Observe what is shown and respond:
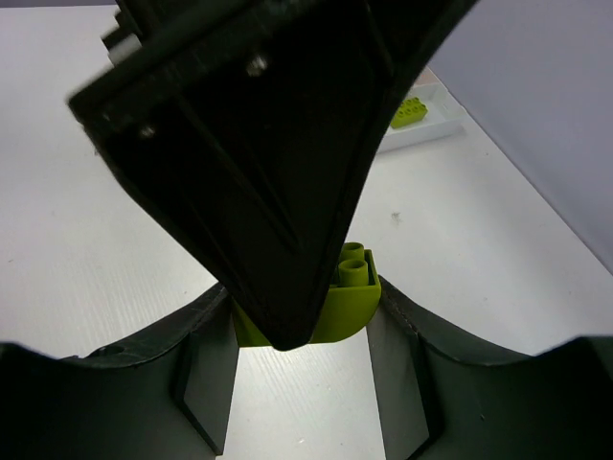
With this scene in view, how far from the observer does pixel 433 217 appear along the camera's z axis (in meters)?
0.485

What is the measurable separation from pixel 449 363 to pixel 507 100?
25.71 inches

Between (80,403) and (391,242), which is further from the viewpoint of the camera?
(391,242)

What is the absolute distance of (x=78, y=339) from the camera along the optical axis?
314 mm

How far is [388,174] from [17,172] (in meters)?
0.426

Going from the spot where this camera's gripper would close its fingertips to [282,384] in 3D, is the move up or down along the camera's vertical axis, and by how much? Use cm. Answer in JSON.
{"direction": "down", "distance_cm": 11.8}

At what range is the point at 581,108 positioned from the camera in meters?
0.508

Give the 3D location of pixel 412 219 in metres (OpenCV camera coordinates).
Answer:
(0.137, -0.011, 0.473)

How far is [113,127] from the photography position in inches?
2.90

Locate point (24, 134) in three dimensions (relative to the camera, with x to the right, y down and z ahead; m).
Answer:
(-0.305, -0.103, 0.408)

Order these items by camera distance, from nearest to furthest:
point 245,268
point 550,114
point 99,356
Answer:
point 99,356 < point 245,268 < point 550,114

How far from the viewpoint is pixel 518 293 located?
452 mm

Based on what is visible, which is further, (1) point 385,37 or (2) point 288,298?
(2) point 288,298

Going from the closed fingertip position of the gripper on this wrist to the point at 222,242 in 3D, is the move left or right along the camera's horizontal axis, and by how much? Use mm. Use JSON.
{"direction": "left", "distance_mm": 20}

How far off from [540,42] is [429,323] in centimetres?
60.5

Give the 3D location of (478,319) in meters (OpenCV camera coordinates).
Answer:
(0.196, 0.102, 0.419)

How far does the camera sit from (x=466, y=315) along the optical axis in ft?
1.369

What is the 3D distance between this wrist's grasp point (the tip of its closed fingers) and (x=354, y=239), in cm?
29.4

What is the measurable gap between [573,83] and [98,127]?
24.50 inches

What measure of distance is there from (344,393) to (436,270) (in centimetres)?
18.4

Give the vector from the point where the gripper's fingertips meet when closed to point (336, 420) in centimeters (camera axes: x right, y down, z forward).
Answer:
(2.9, 14.7, 18.0)

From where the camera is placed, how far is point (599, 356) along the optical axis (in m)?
0.033

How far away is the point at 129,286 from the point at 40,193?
0.140m

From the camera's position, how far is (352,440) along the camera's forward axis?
32.3 centimetres

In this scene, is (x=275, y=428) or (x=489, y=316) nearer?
(x=275, y=428)

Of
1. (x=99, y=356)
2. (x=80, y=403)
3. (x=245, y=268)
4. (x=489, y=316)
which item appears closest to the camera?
(x=80, y=403)

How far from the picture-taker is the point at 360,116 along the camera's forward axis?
7.9 cm
